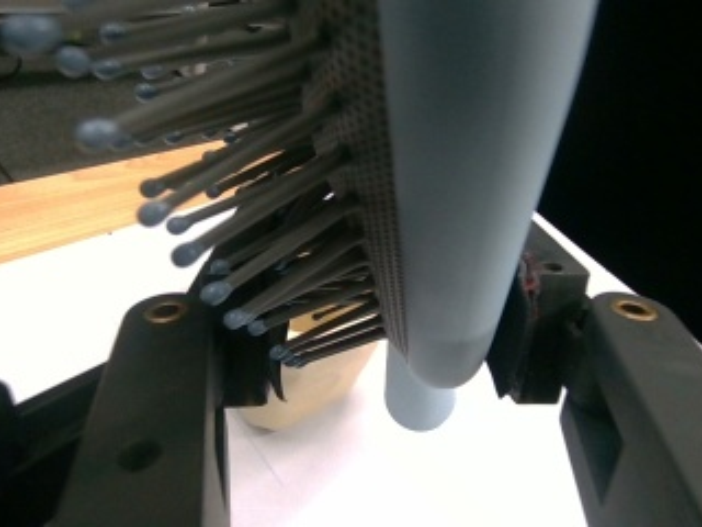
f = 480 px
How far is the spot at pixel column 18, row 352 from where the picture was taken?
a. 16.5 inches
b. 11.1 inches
b.

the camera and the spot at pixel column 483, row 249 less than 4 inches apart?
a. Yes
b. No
a.

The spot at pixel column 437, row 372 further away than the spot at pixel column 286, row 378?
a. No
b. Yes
a.

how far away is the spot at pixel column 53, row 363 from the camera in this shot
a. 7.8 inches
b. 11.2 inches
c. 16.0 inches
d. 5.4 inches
b.

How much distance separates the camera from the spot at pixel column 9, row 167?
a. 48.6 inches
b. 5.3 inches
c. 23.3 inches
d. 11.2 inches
a.

